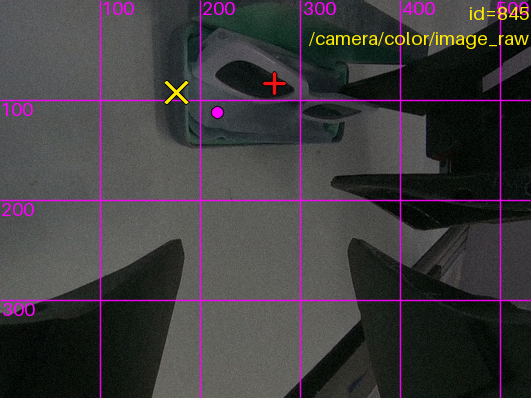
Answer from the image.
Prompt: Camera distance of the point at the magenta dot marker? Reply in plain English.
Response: It's roughly 20.3 centimetres from the lens.

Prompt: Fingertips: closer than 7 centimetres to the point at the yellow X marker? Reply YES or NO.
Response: NO.

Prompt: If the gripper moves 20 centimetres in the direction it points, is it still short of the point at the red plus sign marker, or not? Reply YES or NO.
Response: NO.

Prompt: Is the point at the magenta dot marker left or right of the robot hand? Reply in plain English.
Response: Left, that's it.

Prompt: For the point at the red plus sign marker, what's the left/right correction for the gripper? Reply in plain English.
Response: Something like 0.6 centimetres right.

